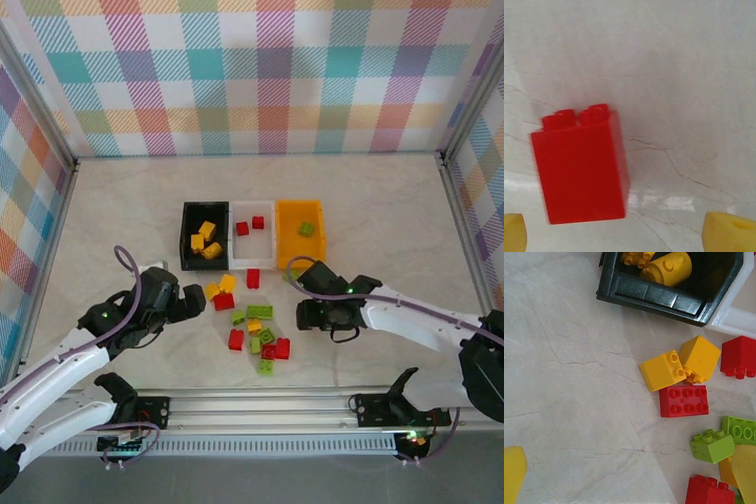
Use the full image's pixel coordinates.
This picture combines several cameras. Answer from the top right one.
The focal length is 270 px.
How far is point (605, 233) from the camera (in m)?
0.140
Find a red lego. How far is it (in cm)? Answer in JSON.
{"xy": [581, 164], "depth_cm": 10.4}
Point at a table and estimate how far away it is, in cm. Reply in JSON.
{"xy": [722, 63], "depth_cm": 11.7}
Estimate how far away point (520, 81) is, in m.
0.131
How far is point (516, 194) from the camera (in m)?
0.142
